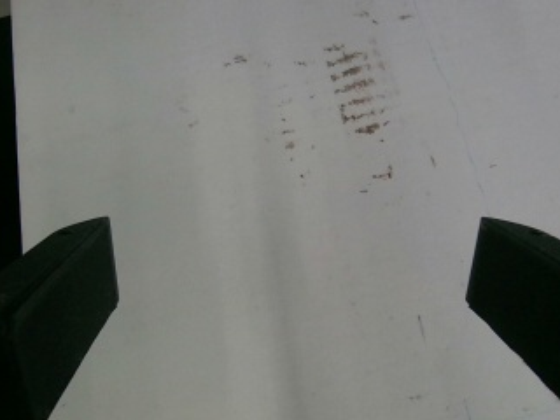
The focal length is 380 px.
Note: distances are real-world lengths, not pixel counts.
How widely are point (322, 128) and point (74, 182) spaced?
0.561ft

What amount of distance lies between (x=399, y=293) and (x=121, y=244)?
0.18 metres

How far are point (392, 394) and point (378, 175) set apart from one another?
0.13 m

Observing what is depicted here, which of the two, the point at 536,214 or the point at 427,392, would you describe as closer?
the point at 427,392

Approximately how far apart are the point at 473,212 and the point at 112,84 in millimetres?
259

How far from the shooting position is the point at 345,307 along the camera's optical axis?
235 mm

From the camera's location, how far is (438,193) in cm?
25.4

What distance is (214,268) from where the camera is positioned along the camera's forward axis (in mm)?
237

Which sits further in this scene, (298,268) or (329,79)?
(329,79)

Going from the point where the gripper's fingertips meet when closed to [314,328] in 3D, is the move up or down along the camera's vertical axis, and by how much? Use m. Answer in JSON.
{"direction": "down", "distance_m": 0.065}

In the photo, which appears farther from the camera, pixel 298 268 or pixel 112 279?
pixel 298 268

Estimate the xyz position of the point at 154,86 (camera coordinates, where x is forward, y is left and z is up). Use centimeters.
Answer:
(26.3, 8.9, 8.7)

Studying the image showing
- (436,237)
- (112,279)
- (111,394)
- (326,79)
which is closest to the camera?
(112,279)

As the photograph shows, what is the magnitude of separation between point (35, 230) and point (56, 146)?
0.06 metres

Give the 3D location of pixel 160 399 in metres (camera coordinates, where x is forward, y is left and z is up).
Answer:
(0.218, 0.070, -0.111)

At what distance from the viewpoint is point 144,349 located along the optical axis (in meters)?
0.22

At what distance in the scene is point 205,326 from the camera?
0.23 metres

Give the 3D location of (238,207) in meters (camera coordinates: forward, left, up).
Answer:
(0.246, 0.027, 0.002)

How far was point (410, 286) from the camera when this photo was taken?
0.24 metres

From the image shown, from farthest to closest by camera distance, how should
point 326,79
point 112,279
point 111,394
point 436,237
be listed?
1. point 326,79
2. point 436,237
3. point 111,394
4. point 112,279

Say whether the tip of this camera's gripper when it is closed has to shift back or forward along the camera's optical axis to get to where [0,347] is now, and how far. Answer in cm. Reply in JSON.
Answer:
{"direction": "back", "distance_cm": 5.8}

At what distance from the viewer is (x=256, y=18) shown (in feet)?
0.91

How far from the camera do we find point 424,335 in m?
0.23

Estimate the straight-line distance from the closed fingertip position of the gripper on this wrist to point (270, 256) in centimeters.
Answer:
12.9

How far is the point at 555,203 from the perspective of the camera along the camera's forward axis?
10.04 inches

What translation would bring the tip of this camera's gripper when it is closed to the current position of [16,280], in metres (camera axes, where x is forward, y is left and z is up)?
(-0.049, 0.048, -0.006)

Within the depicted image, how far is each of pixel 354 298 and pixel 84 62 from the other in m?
0.25
